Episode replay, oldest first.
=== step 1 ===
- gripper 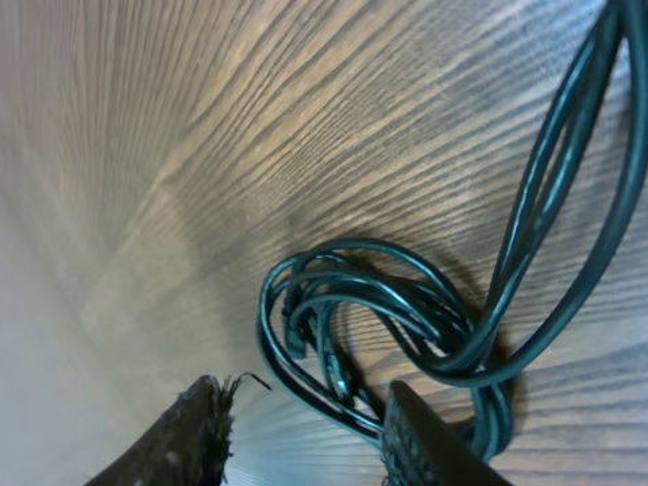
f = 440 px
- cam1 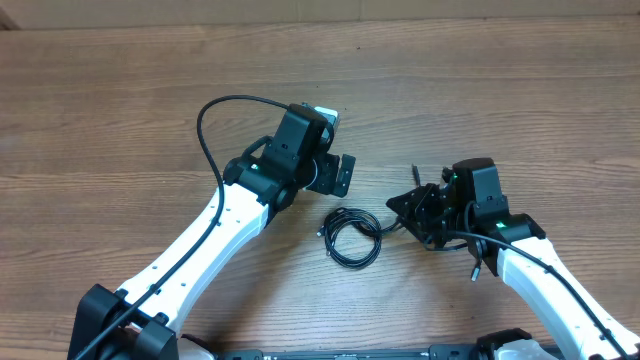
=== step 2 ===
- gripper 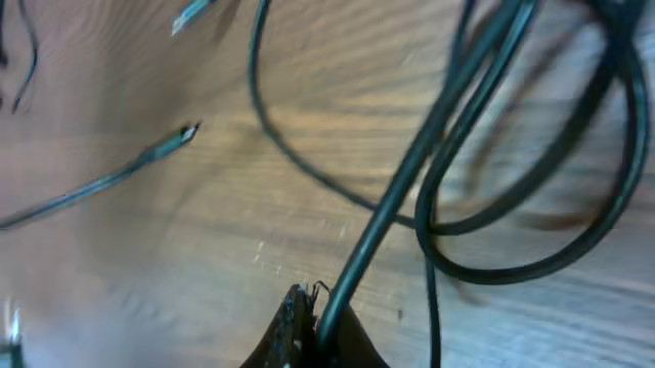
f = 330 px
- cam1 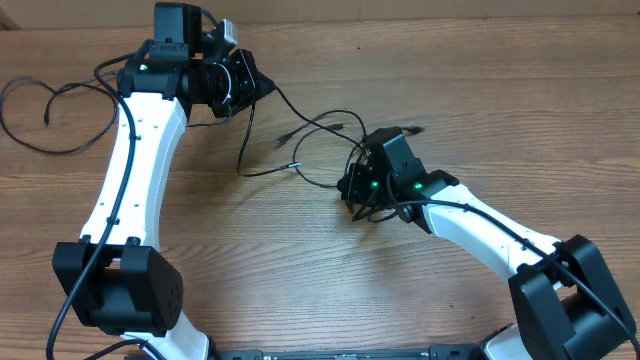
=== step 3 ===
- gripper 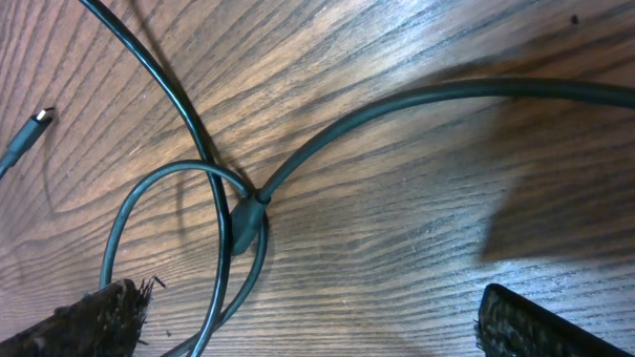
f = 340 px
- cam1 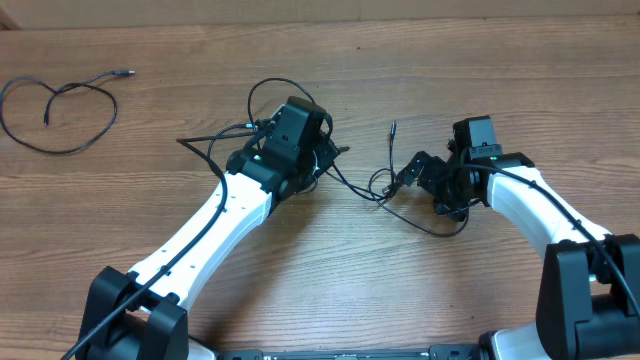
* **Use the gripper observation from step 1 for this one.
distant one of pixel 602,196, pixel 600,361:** Pixel 600,361
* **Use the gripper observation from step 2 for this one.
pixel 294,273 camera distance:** 0.197 meters
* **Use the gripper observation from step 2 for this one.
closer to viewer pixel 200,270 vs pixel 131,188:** Pixel 200,270
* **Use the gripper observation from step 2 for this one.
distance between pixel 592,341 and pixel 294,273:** 0.138 meters
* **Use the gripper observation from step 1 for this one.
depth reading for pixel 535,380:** 0.164 meters
